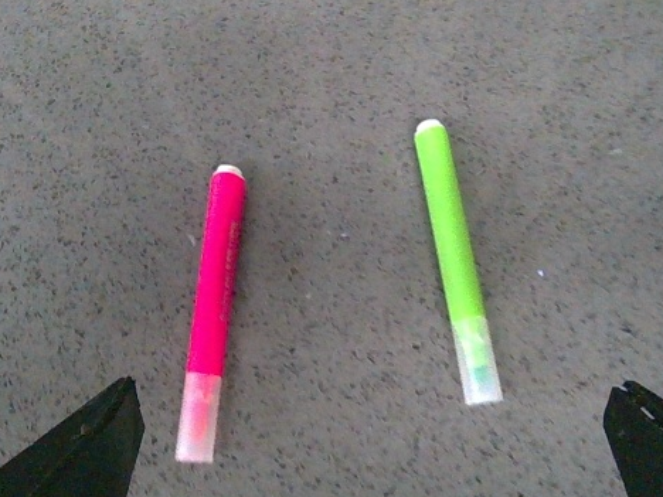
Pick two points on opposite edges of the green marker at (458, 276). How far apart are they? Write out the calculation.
True size ≈ 12.8 cm
Edges: (428, 121), (484, 403)
Size in pixels = sqrt((484 - 428)^2 + (403 - 121)^2) = 288 px
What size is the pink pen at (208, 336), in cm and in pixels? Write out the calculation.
True size ≈ 13.0 cm
Edges: (193, 462), (229, 166)
Size in pixels = sqrt((229 - 193)^2 + (462 - 166)^2) = 298 px
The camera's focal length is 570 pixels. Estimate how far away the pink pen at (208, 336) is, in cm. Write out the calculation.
Distance from the camera = focal length * true size / size in pixels = 570 * 13.0 / 298 = 24.9 cm
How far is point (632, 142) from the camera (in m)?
0.270
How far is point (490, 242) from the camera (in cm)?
25.6
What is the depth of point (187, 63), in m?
0.294
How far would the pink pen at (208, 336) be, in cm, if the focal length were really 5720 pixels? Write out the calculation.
Distance from the camera = focal length * true size / size in pixels = 5720 * 13.0 / 298 = 249.5 cm
